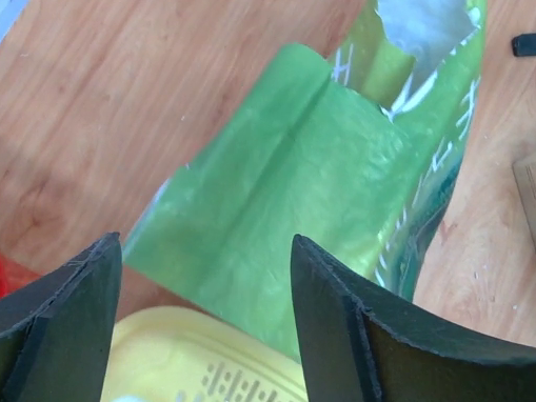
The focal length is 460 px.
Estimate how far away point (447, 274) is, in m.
0.398
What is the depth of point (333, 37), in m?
0.463
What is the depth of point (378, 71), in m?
0.210
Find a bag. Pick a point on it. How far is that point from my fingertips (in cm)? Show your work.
Where the fingertips would meet: pixel (205, 245), depth ≈ 14.9 cm
Bag: pixel (303, 177), depth ≈ 20.1 cm
Forward = object depth - fingertip depth = 20.1 - 14.9 = 5.2 cm
Right of the fingertips ≈ 4.3 cm
Down from the fingertips ≈ -2.4 cm
Total distance = sqrt(forward^2 + right^2 + down^2) = sqrt(5.2^2 + 4.3^2 + (-2.4)^2) = 7.2 cm
